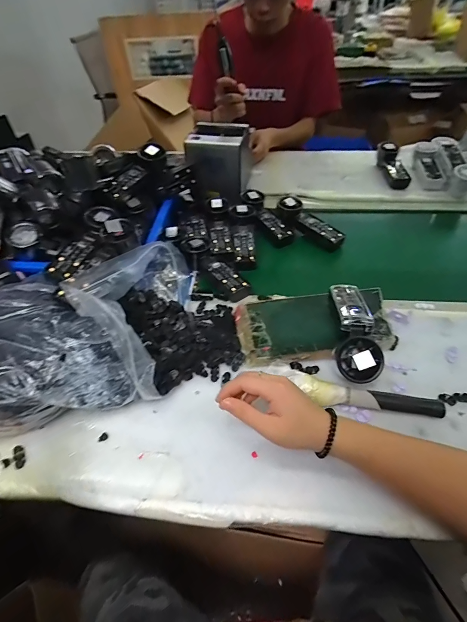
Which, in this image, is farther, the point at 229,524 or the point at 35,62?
the point at 35,62

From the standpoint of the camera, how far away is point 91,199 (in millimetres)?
612

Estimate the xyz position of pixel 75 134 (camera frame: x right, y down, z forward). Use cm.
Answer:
(-106.9, -119.4, 220.6)

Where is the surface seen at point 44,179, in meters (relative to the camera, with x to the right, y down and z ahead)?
(-0.342, -0.238, 0.593)

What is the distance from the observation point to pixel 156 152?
664mm

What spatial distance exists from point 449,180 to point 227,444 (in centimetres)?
81.0

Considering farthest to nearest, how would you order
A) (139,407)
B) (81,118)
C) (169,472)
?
(81,118) → (139,407) → (169,472)

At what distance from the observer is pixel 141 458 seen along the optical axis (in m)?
0.395

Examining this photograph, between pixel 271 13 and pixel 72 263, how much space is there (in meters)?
0.856

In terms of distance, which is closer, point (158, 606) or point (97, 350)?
point (97, 350)

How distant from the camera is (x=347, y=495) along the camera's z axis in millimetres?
359

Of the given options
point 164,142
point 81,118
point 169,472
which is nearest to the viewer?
point 169,472

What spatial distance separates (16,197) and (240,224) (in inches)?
16.36

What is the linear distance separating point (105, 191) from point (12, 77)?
120.8cm

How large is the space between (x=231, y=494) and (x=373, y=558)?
0.320 meters

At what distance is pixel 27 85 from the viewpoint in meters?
1.373

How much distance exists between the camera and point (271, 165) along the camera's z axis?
98.5 centimetres

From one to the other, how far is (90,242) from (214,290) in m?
0.227

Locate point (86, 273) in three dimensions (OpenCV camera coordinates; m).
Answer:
(-0.221, -0.056, 0.490)

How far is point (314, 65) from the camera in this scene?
0.994 metres

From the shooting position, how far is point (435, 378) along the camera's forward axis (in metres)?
0.453

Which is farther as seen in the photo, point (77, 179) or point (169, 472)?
point (77, 179)

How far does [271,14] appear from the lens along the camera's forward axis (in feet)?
2.813
